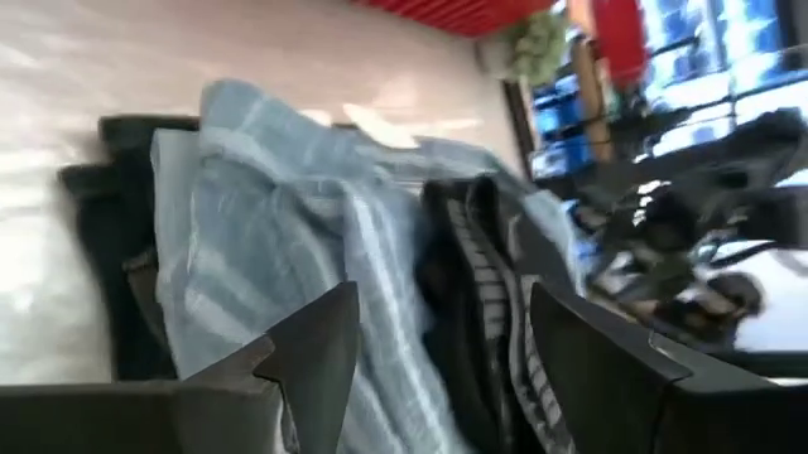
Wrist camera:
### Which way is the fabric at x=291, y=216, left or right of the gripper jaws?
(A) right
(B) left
B

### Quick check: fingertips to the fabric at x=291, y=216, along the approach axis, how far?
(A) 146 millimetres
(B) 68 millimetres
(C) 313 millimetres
B

